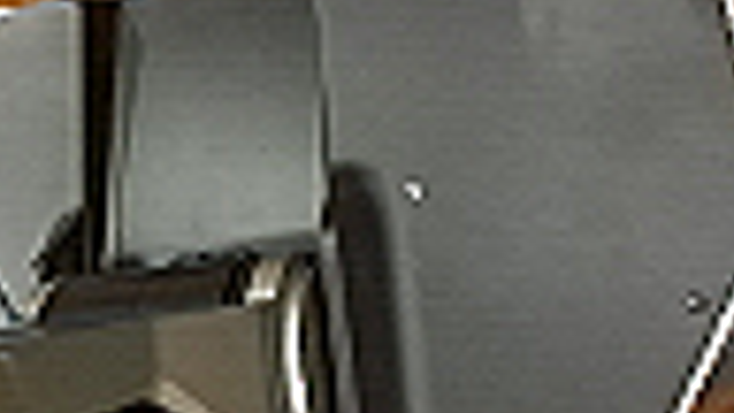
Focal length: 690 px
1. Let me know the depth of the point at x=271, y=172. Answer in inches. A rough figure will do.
That's 19 inches.
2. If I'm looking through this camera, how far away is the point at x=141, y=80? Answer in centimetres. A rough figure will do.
53 centimetres or so.
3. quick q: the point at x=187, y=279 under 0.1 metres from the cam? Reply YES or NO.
NO
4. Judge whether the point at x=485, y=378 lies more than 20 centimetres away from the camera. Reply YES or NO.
YES
